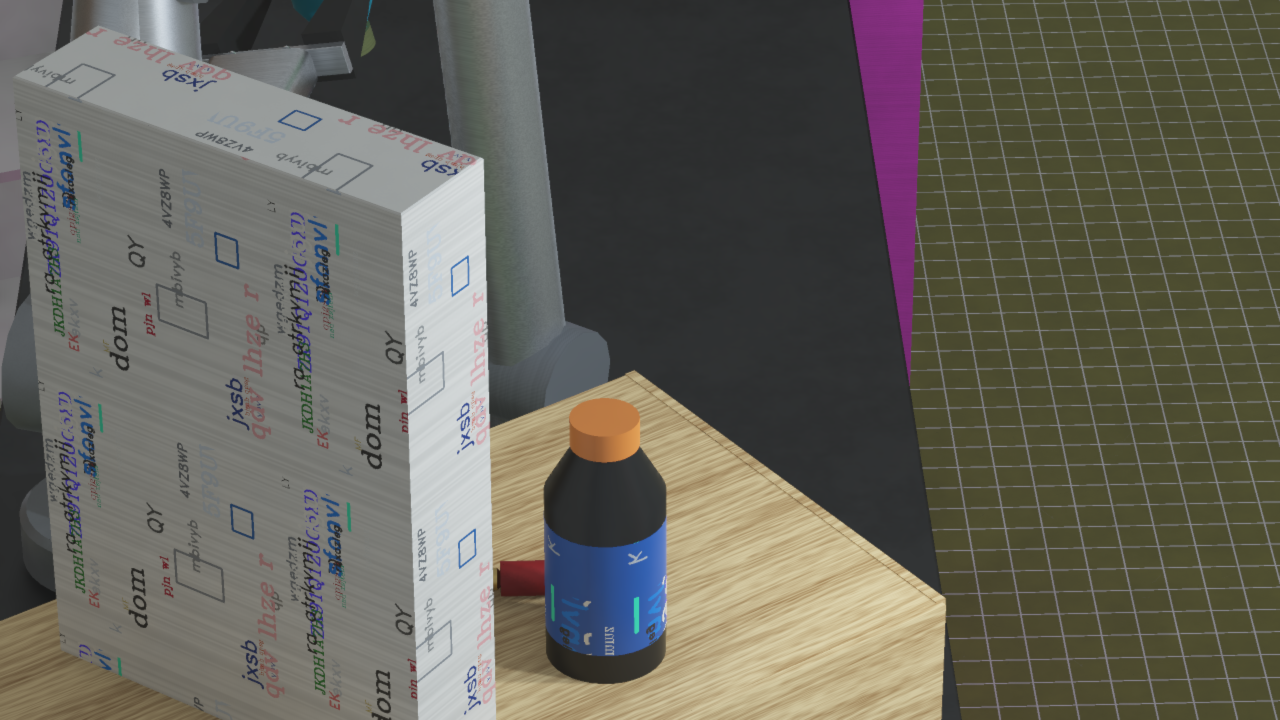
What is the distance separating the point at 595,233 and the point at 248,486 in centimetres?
102.0

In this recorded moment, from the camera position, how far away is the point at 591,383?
8.373 feet

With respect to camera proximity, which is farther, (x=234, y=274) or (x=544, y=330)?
(x=544, y=330)

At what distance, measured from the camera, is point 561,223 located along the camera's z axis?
290.4 centimetres

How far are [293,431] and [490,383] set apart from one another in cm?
67.6

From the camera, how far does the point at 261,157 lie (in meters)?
1.803

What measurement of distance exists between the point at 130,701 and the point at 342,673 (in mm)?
121

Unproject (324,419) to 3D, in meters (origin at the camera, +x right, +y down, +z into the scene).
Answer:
(-0.126, 0.024, 1.844)

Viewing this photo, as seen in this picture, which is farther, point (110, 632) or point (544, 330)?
point (544, 330)

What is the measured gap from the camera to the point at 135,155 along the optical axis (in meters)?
1.838

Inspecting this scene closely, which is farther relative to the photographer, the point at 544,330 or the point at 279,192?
the point at 544,330

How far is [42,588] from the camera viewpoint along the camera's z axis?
2.566 m

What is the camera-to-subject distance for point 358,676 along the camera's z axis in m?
1.904

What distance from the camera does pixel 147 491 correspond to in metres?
1.929

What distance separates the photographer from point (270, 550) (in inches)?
74.82

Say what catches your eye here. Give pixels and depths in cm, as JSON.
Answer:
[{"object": "box", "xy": [259, 390], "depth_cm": 185.9}]

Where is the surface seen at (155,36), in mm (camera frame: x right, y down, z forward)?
(-259, -173, 2460)

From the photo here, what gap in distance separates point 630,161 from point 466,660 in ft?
3.572
